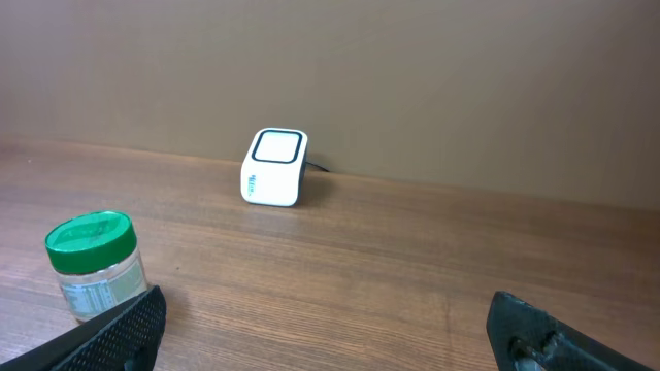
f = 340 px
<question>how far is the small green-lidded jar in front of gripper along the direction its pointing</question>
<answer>It's 5.7 inches.</answer>
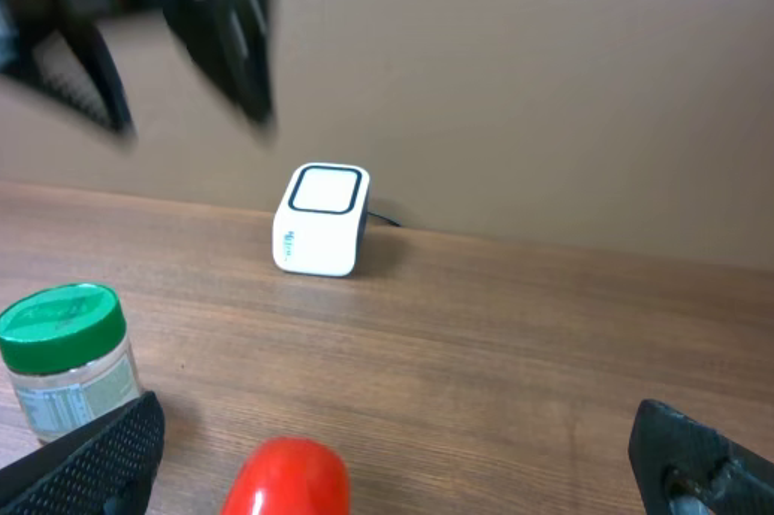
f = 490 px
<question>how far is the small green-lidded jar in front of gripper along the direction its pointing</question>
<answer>It's 6.1 inches.</answer>
